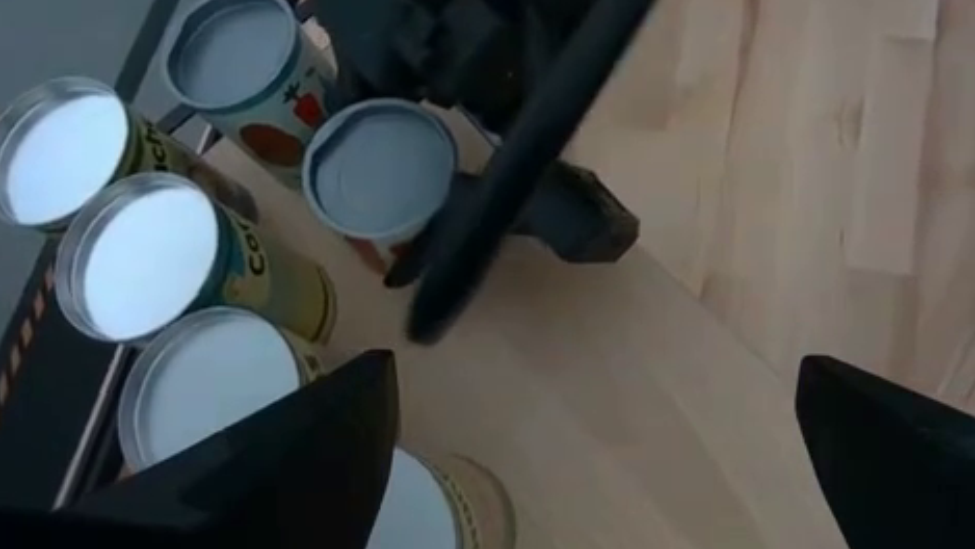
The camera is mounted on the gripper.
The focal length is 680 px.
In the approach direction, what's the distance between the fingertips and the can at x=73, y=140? 17.4 cm
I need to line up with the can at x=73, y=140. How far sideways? 20.4 cm left
